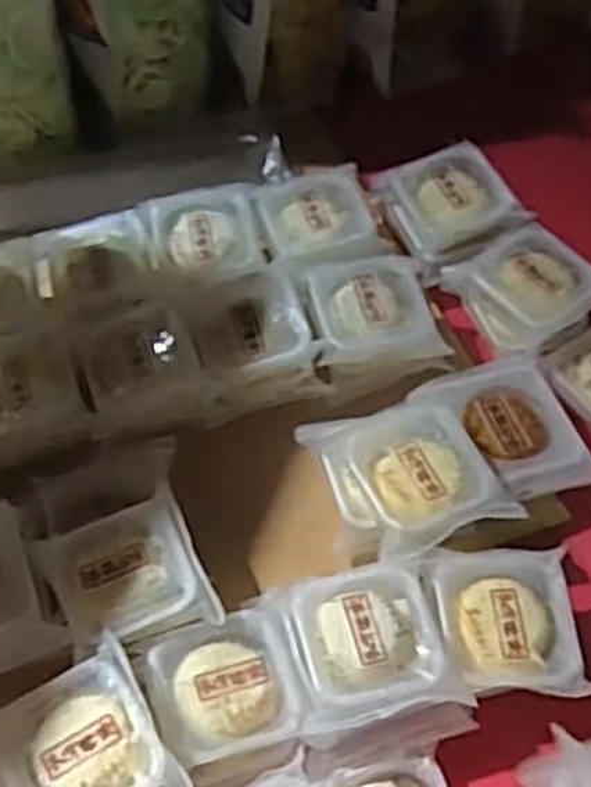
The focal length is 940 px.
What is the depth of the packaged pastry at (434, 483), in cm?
61.7
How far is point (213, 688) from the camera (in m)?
0.534
